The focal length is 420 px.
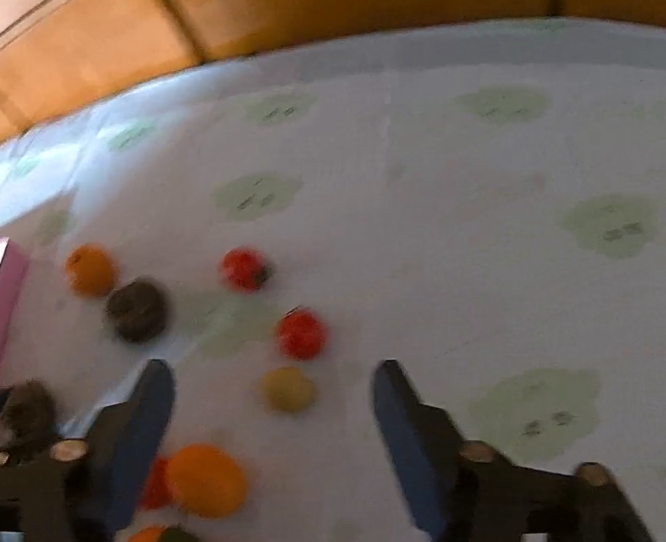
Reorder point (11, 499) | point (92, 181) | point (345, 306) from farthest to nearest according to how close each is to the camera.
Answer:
point (92, 181) > point (345, 306) > point (11, 499)

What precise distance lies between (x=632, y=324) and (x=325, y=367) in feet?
0.541

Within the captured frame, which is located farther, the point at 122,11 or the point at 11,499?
the point at 122,11

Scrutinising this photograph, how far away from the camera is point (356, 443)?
0.616ft

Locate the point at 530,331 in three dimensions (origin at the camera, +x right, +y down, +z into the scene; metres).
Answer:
(0.099, 0.030, 0.193)

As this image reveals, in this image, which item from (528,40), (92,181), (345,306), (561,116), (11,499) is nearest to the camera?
(11,499)

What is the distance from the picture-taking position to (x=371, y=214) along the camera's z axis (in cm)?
25.4

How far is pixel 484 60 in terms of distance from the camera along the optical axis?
0.299 meters

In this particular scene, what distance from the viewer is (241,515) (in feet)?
0.586

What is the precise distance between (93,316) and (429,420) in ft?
0.857

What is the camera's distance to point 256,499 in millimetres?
182

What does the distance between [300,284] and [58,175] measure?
0.338 metres

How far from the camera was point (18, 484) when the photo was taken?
2.22 inches

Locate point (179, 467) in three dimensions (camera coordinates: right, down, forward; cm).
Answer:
(-6.9, 9.3, 17.3)

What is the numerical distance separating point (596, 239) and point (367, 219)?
138mm

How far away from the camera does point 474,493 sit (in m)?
0.070

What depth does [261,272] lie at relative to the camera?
232mm

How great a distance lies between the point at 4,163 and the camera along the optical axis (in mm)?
477

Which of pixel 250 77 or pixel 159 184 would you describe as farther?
pixel 250 77

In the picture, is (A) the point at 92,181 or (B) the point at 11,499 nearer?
(B) the point at 11,499

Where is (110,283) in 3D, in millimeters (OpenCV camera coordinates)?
(-155, 10, 267)

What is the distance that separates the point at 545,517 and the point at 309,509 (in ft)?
0.442

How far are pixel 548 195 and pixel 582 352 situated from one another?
9.6cm
